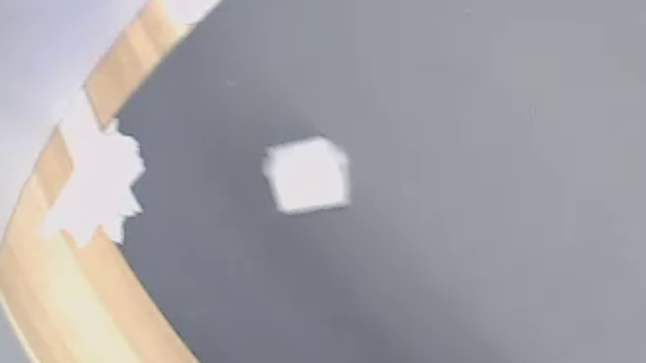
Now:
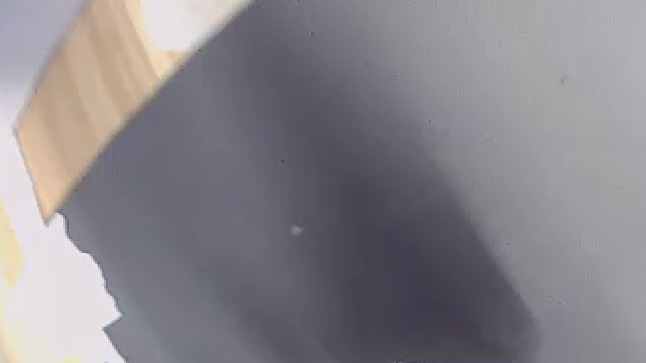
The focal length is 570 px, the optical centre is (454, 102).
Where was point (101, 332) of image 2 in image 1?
[127, 191]
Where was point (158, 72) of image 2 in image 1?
[179, 33]
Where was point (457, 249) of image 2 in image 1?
[296, 83]
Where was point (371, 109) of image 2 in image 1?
[263, 32]
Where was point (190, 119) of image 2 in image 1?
[193, 50]
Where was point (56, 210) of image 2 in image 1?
[113, 116]
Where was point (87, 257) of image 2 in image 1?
[129, 138]
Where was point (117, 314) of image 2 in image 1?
[142, 170]
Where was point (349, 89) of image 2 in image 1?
[255, 26]
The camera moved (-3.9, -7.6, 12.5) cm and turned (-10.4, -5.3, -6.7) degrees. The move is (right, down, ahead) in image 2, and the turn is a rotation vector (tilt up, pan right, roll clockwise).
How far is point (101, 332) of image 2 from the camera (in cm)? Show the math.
In image 1: (127, 191)
Lens distortion: too large to triangulate
Depth ≈ 9.9 cm
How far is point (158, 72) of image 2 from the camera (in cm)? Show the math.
In image 1: (179, 33)
Lens distortion: too large to triangulate
Depth ≈ 8.9 cm
